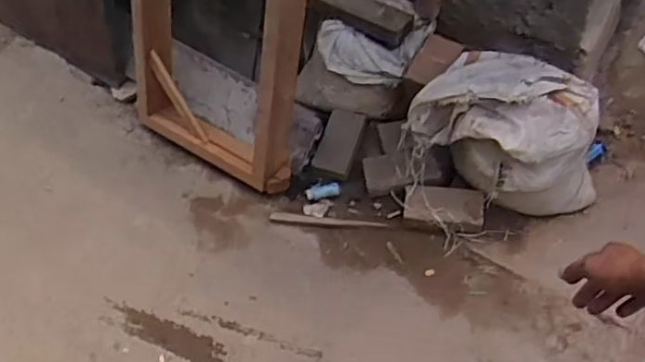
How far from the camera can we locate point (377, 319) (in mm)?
1627

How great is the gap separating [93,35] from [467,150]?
124.3cm

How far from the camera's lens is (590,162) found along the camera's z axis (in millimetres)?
1833

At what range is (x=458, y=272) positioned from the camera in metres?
1.686

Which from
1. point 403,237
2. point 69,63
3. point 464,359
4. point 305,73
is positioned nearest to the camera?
point 464,359

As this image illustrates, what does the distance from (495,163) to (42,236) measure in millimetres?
1301

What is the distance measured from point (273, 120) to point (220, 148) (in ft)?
0.871

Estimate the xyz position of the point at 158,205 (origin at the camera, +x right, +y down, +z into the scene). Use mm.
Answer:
(-489, 73, 1858)

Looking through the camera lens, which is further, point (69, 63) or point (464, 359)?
point (69, 63)

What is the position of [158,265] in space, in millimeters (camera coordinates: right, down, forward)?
(-455, 235, 1727)

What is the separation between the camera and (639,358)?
4.846 feet

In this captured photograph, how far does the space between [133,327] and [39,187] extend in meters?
0.614

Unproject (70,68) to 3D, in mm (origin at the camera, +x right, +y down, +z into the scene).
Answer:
(-896, -399, 2227)

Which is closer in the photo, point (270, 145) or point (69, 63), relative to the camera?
point (270, 145)

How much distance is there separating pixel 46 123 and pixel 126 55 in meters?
0.343

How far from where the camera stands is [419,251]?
1730mm

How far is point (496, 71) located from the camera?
163.9 centimetres

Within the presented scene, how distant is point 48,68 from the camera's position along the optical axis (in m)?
2.202

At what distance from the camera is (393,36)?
1809 millimetres

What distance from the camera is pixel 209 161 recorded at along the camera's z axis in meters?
1.922

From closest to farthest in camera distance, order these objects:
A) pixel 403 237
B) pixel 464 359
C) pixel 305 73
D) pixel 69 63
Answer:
pixel 464 359, pixel 403 237, pixel 305 73, pixel 69 63

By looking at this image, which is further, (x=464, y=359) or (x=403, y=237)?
(x=403, y=237)

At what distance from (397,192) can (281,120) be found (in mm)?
397
